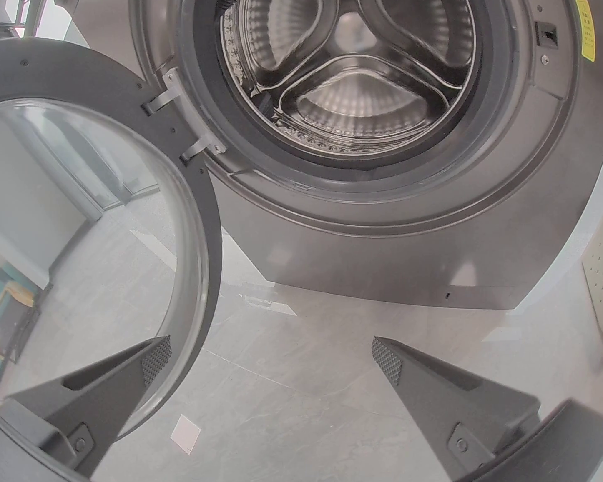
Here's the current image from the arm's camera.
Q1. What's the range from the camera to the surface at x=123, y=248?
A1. 117.5cm

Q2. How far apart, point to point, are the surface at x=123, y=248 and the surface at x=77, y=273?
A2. 69.7cm

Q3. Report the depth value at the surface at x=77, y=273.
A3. 123.3cm

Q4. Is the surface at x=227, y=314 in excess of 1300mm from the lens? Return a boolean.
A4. false

